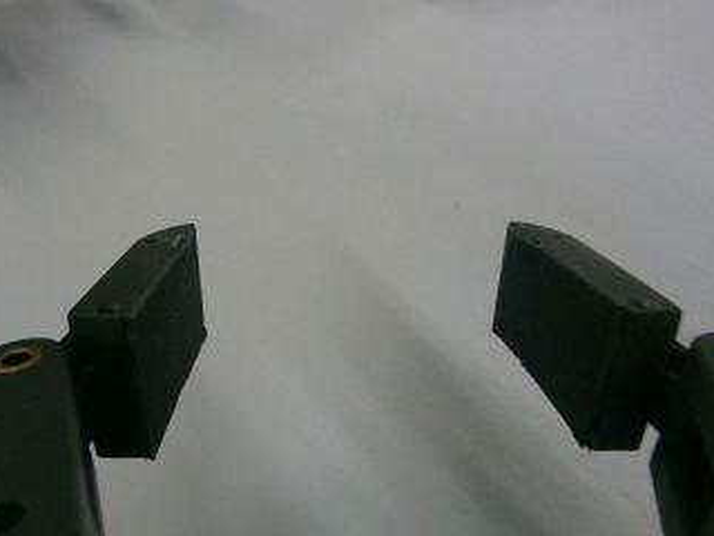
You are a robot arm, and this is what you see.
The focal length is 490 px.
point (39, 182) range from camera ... 21.4 centimetres
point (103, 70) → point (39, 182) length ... 8.0 centimetres
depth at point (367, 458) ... 12.6 centimetres
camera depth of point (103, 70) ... 25.5 centimetres
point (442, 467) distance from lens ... 12.3 centimetres
